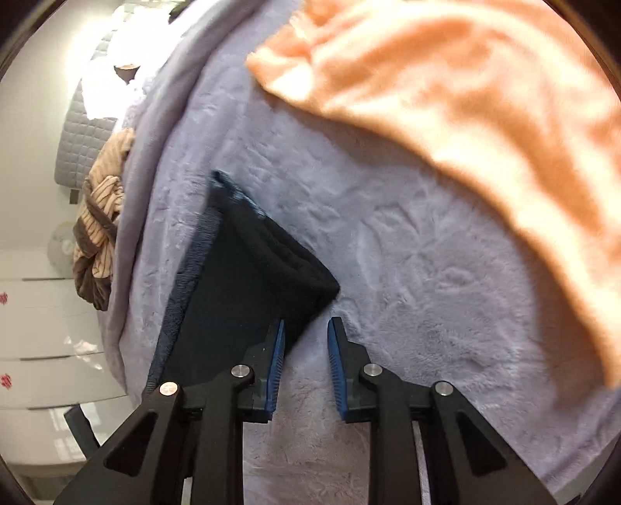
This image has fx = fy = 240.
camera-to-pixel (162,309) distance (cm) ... 32.0
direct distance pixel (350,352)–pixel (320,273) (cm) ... 5.4
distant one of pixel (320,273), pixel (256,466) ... pixel (256,466)
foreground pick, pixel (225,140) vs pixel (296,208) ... pixel (296,208)
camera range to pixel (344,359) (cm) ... 8.8
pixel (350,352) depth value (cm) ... 9.2
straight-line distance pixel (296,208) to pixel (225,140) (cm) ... 12.8
